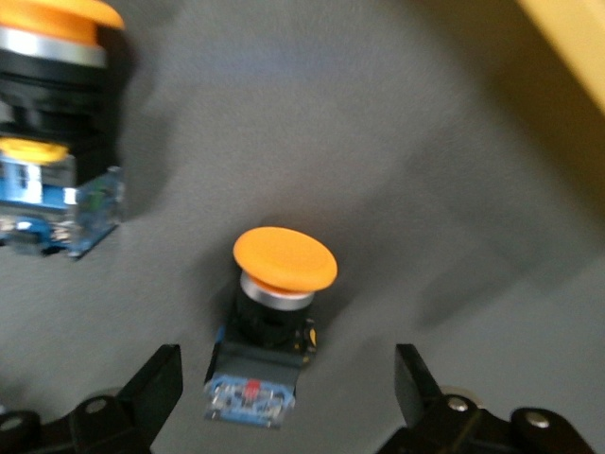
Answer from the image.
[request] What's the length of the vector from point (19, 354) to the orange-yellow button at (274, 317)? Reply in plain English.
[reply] A string stretched from point (19, 354) to the orange-yellow button at (274, 317) would measure 11.9 cm.
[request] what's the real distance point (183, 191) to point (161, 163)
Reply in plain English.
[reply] The estimated distance from point (161, 163) to point (183, 191) is 1.3 cm.
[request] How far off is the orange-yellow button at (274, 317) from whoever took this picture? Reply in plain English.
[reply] The estimated depth of the orange-yellow button at (274, 317) from the camera is 13.8 cm.
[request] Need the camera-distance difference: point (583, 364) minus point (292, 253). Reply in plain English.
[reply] The depth gap between point (292, 253) and the farther point (583, 364) is 5.3 cm.
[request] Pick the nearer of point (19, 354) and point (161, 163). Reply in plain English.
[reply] Looking at point (19, 354) and point (161, 163), the camera sits closer to point (161, 163).
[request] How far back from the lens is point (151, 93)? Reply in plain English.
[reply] The z-distance from the camera to point (151, 93) is 13.0 cm.
